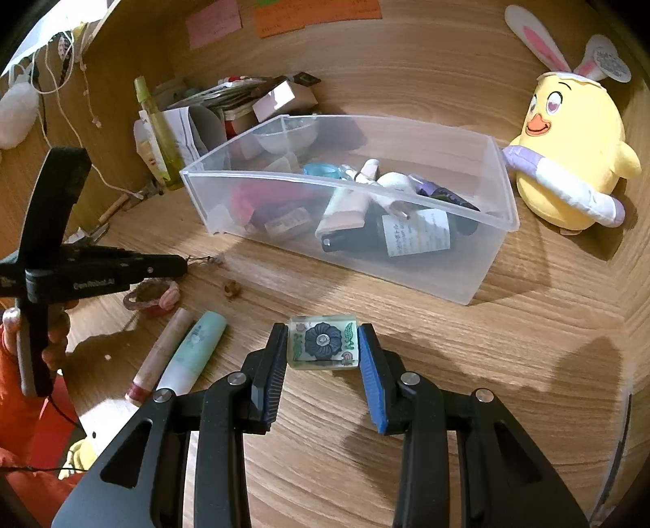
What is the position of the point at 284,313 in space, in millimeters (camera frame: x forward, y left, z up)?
(170, 25, -30)

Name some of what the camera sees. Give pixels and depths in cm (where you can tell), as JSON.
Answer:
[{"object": "tabletop", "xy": [372, 467], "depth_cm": 9.5}, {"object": "plush chick", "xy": [570, 166]}, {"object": "bin", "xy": [467, 267], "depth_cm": 12.9}]

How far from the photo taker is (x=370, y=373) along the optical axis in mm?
86

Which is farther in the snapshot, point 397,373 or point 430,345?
point 430,345

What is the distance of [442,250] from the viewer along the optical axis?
5.14 inches

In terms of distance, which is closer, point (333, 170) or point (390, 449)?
point (390, 449)

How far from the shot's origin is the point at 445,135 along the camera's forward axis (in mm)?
205

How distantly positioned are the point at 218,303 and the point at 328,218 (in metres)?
0.107

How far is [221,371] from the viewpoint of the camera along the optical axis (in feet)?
0.473

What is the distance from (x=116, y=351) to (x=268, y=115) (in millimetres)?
353

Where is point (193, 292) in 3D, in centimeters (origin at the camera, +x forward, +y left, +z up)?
(19.7, 10.9, -1.9)

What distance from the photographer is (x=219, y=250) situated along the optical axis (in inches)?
9.07

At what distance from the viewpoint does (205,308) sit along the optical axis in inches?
7.21

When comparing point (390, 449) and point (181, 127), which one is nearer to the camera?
point (390, 449)

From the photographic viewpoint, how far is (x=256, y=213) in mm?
193

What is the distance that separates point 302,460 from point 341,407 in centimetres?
3.7

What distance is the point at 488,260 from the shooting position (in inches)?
4.57

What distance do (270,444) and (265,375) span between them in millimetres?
68
